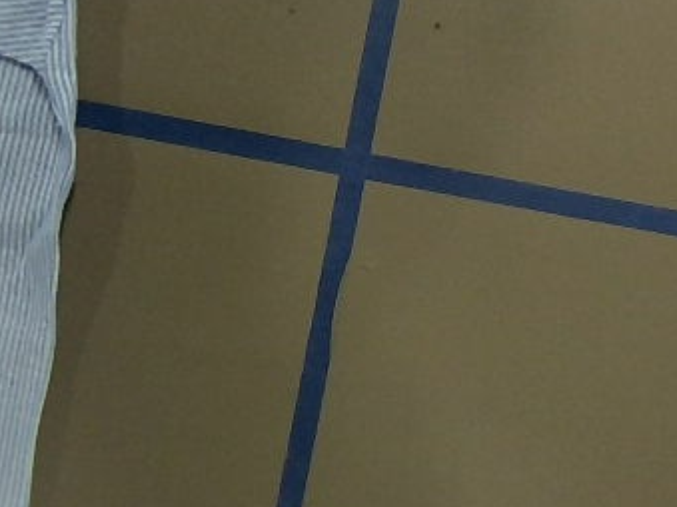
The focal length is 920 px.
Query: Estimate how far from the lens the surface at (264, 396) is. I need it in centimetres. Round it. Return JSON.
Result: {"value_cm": 35}
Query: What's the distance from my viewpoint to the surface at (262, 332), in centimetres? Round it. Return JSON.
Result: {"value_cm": 35}
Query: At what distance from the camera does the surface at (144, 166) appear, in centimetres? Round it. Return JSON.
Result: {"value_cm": 35}
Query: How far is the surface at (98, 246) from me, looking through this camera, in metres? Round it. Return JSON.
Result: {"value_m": 0.35}
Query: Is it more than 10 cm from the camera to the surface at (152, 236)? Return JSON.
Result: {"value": true}
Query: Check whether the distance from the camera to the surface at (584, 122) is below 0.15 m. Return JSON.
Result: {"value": false}
